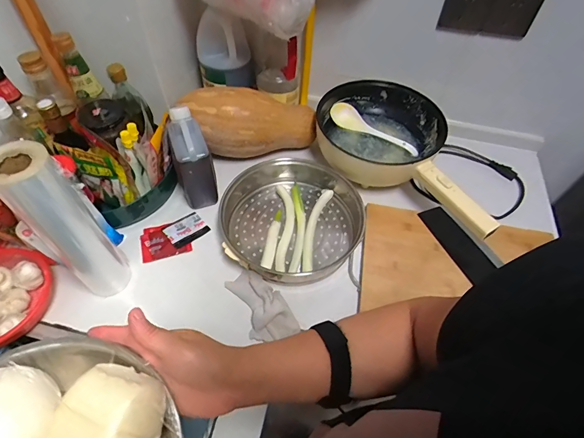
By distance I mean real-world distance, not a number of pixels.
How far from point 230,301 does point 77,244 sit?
0.847ft

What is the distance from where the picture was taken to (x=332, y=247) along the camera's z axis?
0.70 m

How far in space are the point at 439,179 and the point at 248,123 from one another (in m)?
0.40

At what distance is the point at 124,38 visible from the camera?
2.139ft

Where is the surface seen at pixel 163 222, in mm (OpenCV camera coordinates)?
(-261, 8, 719)

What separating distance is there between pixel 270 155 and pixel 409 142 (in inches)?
12.54

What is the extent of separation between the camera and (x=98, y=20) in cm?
63.9

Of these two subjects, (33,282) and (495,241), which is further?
(495,241)

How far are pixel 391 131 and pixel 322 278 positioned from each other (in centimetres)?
40.2

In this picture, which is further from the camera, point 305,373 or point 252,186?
point 252,186

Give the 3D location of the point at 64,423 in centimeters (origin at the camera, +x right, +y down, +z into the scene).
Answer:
(-18.1, 16.3, 28.1)

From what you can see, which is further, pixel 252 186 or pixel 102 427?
pixel 252 186

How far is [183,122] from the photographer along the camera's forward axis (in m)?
0.65

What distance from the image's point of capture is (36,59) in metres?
0.63

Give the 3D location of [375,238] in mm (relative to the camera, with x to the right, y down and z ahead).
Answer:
(161, 37, 679)

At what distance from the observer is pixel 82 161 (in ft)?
2.04

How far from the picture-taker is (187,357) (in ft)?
1.01

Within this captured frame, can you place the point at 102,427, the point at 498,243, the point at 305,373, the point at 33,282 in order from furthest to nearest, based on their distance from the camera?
the point at 498,243, the point at 33,282, the point at 305,373, the point at 102,427

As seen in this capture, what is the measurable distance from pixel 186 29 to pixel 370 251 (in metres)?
0.62

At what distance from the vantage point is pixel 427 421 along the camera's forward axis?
0.694ft

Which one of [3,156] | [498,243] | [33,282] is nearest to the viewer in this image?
[3,156]

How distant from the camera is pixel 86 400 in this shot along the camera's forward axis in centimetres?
28.7

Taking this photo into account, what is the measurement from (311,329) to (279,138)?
507 millimetres
